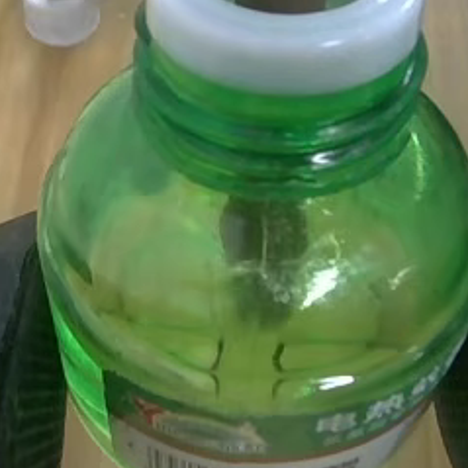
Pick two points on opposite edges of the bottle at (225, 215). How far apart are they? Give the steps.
Real span ~ 4.0 cm
Edge pixels: (40, 256), (466, 162)
Span in the image = sqrt((466 - 40)**2 + (256 - 162)**2) = 436 px
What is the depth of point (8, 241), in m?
0.08
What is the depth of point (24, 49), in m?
0.28
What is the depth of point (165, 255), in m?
0.07
